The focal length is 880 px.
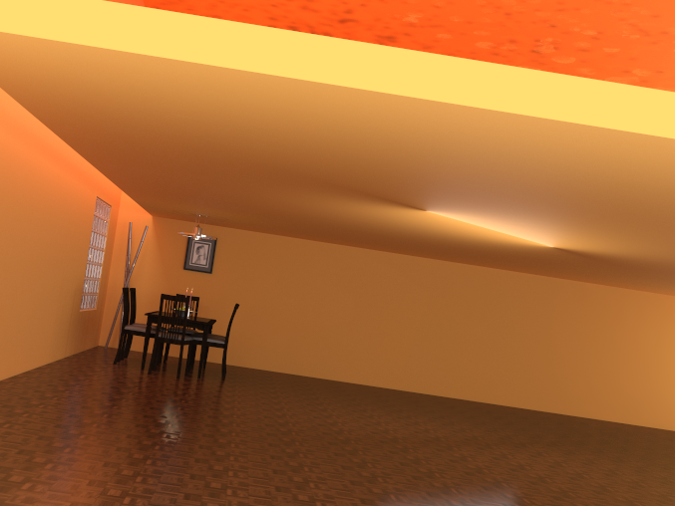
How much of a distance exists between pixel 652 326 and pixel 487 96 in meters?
9.17

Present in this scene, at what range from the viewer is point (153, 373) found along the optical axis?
28.4ft

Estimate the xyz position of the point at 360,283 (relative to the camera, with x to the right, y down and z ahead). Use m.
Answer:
(0.29, 0.39, 11.27)

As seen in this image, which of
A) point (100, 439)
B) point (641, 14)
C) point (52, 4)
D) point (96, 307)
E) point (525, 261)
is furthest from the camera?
point (96, 307)

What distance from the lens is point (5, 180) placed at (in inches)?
231

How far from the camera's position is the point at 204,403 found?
696cm

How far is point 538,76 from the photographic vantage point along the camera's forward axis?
10.9ft

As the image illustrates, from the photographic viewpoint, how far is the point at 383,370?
11246 millimetres

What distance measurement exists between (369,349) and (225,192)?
180 inches

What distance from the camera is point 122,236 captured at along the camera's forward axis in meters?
11.0

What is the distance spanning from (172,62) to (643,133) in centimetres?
173

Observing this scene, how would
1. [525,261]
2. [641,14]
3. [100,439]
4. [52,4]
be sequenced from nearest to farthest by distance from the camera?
[52,4] < [100,439] < [641,14] < [525,261]

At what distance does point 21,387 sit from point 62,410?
886 mm

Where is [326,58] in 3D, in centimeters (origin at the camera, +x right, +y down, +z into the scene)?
(-4, -70, 324)

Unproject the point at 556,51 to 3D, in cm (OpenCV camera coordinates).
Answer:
(249, -229, 1047)

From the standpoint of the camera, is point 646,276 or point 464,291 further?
point 464,291

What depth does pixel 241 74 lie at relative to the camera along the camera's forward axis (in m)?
3.26

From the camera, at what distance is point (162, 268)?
36.1 ft

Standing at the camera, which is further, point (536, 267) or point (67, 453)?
point (536, 267)

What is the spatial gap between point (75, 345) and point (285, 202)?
3384mm

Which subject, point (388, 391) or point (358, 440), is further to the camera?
point (388, 391)

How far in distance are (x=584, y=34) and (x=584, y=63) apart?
102 centimetres

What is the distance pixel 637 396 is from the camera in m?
11.6
